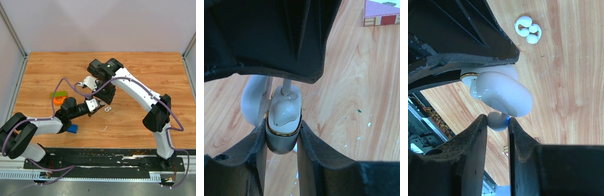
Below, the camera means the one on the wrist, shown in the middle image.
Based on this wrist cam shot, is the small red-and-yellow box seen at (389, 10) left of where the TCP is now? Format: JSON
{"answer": false}
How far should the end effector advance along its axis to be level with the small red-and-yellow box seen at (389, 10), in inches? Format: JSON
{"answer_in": 10.7}
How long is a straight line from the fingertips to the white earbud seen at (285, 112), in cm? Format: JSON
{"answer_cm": 4.4}
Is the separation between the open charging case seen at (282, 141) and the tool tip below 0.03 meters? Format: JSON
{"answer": false}
